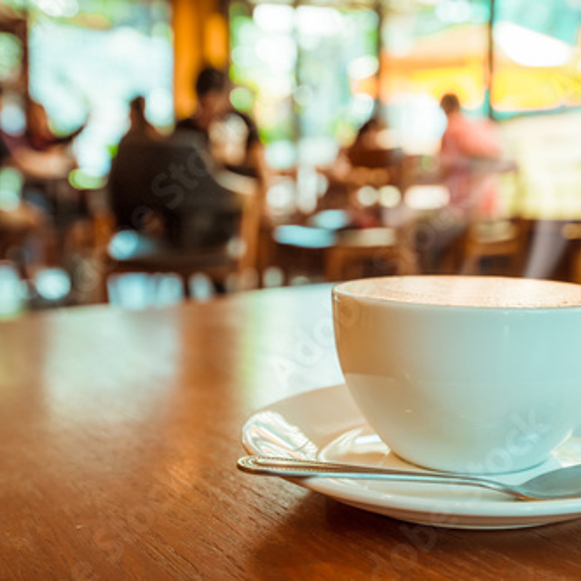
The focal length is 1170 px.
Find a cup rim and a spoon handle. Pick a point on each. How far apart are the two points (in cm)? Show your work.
Cup rim: pixel (440, 306), depth ≈ 36.4 cm
Spoon handle: pixel (349, 470), depth ≈ 35.9 cm
Gap in the image plane ≈ 5.7 cm
Depth gap = 36.4 - 35.9 = 0.5 cm
Distance = √(gap in the image plane² + depth gap²) = √(5.7² + 0.5²) = 5.7 cm
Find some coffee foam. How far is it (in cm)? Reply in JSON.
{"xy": [475, 290], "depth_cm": 41.2}
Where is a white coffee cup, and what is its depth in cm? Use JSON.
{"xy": [487, 367], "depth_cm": 36.6}
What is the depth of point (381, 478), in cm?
36.4
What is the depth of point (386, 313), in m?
0.372
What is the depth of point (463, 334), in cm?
36.4
